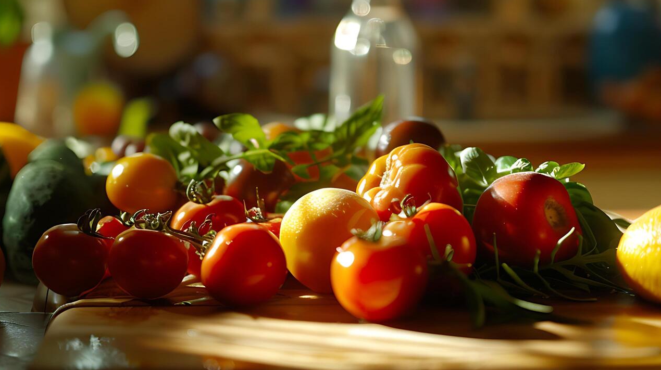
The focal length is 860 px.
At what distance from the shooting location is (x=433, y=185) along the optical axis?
2.37 feet

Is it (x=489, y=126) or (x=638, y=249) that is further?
(x=489, y=126)

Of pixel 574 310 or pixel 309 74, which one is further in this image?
pixel 309 74

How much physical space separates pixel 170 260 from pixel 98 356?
13cm

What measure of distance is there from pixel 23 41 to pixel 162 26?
408mm

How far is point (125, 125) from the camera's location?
57.6 inches

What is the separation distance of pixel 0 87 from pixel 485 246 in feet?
6.08

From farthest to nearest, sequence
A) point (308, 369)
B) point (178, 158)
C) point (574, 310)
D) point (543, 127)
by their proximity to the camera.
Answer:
point (543, 127) → point (178, 158) → point (574, 310) → point (308, 369)

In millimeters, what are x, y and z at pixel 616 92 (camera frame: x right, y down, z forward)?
(805, -260, 2407)

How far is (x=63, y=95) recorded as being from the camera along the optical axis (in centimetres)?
215

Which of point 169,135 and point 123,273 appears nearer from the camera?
point 123,273

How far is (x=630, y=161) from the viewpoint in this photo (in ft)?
6.43

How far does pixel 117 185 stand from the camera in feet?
2.73

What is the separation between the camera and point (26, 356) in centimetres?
63

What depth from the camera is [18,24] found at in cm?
223

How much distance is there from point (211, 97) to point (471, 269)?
182cm

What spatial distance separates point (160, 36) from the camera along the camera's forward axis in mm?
2547

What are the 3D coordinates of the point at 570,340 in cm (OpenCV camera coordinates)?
(17, 11, 59)

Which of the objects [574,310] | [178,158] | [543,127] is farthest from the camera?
[543,127]

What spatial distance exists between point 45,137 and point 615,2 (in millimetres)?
1687

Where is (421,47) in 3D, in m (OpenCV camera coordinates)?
(0.28, -0.42, 2.65)

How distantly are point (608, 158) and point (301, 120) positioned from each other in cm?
106

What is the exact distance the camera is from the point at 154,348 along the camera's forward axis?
1.90 feet
